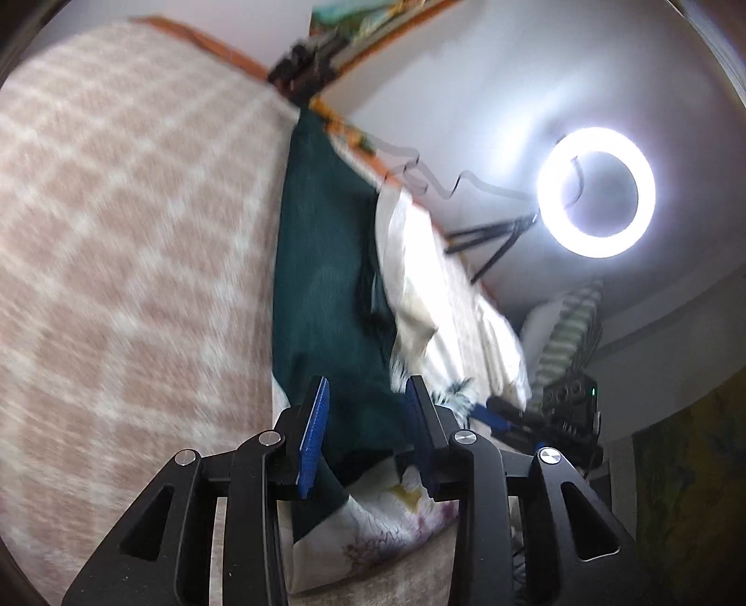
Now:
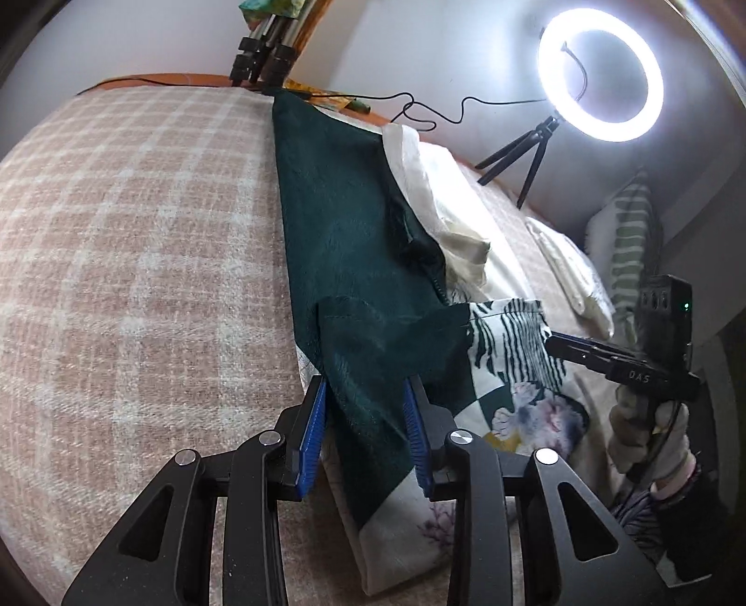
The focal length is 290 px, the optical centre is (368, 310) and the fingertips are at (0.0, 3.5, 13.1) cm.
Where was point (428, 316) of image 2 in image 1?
[370, 378]
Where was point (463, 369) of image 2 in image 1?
[387, 430]
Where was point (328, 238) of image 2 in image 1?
[308, 285]
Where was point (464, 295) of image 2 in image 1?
[405, 363]
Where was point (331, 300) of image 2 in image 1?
[300, 346]
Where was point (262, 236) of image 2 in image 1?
[255, 268]
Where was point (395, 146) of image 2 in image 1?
[387, 209]
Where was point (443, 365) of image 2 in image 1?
[372, 423]
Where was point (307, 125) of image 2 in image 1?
[318, 156]
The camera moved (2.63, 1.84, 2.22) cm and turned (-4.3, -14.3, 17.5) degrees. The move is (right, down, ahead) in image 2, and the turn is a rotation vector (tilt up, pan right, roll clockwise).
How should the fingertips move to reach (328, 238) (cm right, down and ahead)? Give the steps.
In image 1: (308, 285)
Lens distortion: small
With the camera's turn undone = (308, 285) rotated by (4.3, 14.3, -17.5) degrees = (372, 272)
Shift in x = 372 - 328 = 44 px
Pixels from centre = 372 - 368 = 4 px
Depth = (focal length · move right - pixels from centre · move ahead) / shift = (290 · 2.63 - 4 · 2.22) / 44 = (762.7 - 8.88) / 44 = 753.82 / 44 = 17.1 cm
Right of the camera ≈ -2.5 cm
Down from the camera ≈ -4.3 cm
Offset = (right, down, depth) - fingertips = (-2.5, -4.3, 17.1) - (0.0, 3.5, 13.1) = (-2.5, -7.8, 4.0) cm
Is that point where the fingertips would close? no
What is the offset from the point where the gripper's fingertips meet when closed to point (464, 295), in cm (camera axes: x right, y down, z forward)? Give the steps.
In image 1: (405, 363)
Lens distortion: too large to triangulate
Depth by eye ≈ 19.8 cm
Right of the camera ≈ 6.8 cm
Down from the camera ≈ -1.1 cm
Offset = (right, down, depth) - fingertips = (6.8, -1.1, 19.8) - (0.0, 3.5, 13.1) = (6.8, -4.6, 6.7) cm
Is that point where the fingertips would close? no
